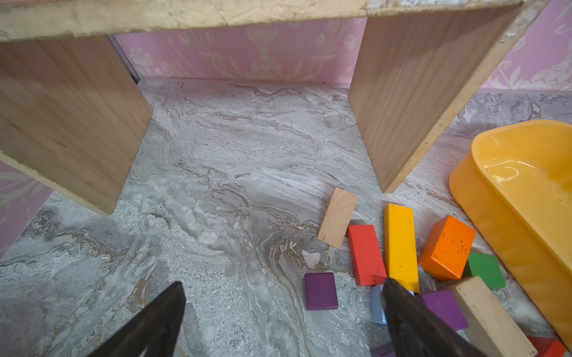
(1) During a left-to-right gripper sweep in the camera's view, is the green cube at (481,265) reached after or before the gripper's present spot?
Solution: After.
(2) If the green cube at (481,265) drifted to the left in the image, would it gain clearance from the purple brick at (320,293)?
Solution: No.
